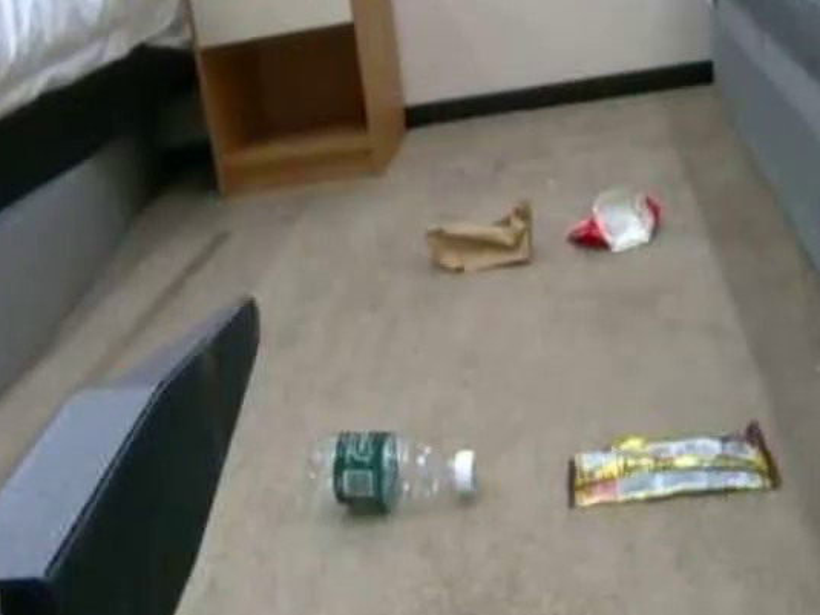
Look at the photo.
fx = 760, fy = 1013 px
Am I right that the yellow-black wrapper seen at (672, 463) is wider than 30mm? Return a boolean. true
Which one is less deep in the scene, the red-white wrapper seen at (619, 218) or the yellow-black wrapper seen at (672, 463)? the yellow-black wrapper
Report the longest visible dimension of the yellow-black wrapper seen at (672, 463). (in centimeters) 20.6cm
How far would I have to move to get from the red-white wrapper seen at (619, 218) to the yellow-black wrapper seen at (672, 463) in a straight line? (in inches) 20.3in
